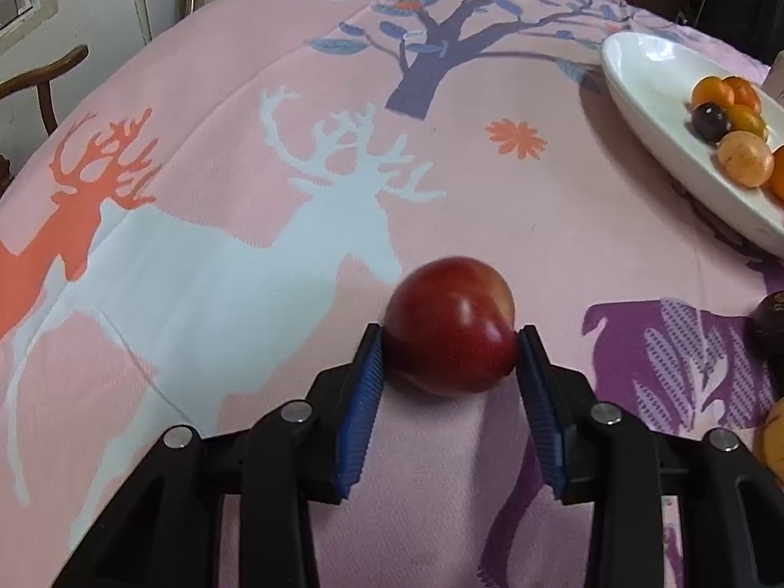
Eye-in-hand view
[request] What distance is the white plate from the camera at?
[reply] 28.1 cm
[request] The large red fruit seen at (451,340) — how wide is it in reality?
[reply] 3.6 cm
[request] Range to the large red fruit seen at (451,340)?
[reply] 10.1 cm
